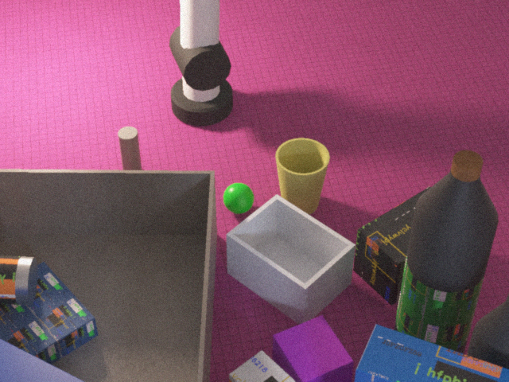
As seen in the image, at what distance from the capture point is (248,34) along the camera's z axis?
1.639 meters

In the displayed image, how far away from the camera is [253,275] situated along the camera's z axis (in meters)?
1.221

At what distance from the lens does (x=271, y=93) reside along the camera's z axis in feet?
5.012

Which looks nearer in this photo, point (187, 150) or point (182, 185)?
point (182, 185)

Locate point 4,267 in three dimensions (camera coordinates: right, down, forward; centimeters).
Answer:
(-29.8, 9.1, 114.6)

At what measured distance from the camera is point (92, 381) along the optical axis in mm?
1143

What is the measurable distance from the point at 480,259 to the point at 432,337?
13.4 cm

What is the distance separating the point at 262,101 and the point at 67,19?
0.405 meters

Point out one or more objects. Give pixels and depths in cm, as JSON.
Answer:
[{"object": "cup", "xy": [302, 162], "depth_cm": 134.0}, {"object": "ball", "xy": [238, 198], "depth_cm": 131.1}]

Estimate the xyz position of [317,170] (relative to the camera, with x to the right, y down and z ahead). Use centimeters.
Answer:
(8.4, -2.7, 127.3)

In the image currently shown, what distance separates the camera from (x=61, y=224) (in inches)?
51.08

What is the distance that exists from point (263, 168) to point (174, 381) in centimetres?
38.5

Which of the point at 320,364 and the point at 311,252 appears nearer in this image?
the point at 320,364

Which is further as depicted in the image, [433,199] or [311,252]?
[311,252]

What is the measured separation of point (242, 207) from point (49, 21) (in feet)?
1.902

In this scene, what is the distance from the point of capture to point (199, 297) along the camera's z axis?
1233 mm

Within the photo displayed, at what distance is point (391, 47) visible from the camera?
161.3cm

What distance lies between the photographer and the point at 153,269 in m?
1.266
